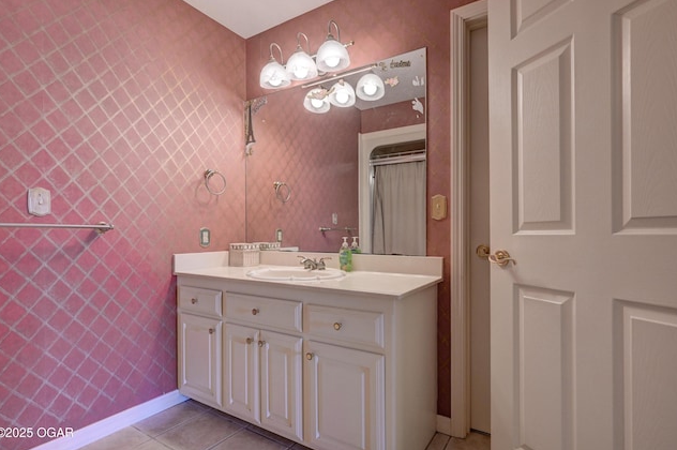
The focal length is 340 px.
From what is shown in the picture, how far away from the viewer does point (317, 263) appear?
2079 millimetres

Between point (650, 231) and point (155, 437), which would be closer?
point (650, 231)

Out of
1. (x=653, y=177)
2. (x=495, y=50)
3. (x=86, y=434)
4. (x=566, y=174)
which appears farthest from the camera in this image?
(x=86, y=434)

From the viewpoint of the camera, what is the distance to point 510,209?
4.19ft

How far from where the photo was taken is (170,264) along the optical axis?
6.74 ft

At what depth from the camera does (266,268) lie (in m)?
2.17

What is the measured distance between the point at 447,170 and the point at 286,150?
111 centimetres

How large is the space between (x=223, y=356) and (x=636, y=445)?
65.9 inches

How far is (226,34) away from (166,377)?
7.41 ft

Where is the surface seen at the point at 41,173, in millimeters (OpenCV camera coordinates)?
(-1335, -233, 1533)

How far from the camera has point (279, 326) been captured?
1.59 meters

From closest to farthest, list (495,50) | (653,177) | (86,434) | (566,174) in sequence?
(653,177)
(566,174)
(495,50)
(86,434)

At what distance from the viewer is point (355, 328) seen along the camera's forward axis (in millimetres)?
1377

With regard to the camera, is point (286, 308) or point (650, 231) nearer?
point (650, 231)

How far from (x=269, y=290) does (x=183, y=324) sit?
0.74 meters

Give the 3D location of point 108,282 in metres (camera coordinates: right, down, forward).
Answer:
(-1.19, 0.30, 1.76)

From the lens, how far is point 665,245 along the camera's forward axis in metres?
0.89

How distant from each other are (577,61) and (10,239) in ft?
7.37

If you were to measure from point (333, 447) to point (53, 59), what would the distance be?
2130mm

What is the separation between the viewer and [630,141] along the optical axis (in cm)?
96

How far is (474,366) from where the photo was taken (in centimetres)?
177

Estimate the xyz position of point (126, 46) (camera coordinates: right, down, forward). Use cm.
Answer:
(-113, -96, 183)
